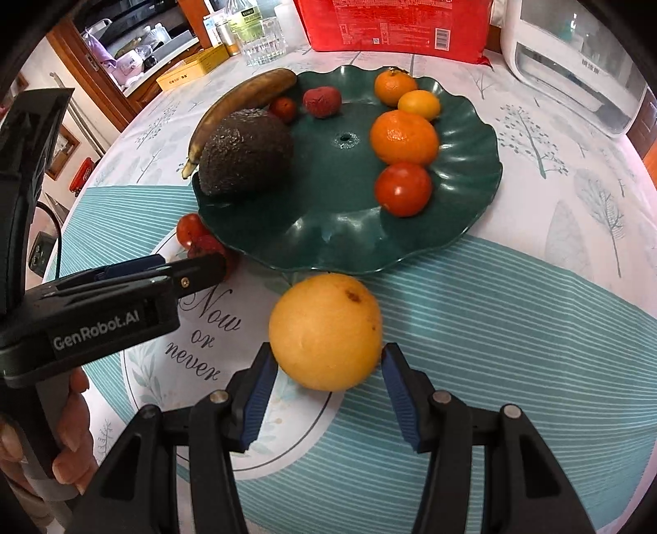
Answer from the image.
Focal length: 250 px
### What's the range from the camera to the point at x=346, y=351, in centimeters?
Around 9.2 cm

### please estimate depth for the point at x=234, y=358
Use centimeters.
Around 14.3 cm

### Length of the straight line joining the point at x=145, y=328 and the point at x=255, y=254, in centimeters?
Around 7.6 cm

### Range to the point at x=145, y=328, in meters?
Around 0.069 m

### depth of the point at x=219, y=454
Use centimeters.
Around 5.0 cm

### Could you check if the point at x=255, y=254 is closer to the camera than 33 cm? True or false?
True

